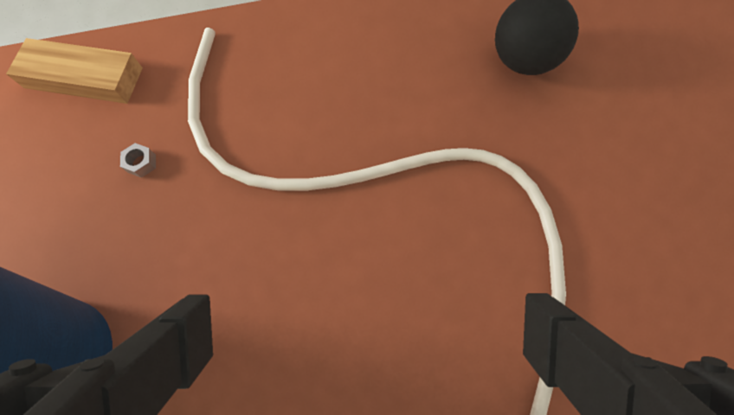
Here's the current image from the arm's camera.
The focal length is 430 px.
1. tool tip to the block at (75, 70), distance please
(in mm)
~242 millimetres
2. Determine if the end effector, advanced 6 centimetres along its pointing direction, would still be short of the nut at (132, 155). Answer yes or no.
yes
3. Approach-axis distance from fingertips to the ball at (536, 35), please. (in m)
~0.107 metres
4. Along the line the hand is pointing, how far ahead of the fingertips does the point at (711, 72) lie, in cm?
~14.3 centimetres
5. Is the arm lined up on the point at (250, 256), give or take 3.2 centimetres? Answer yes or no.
no
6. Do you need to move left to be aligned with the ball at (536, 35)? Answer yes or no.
no
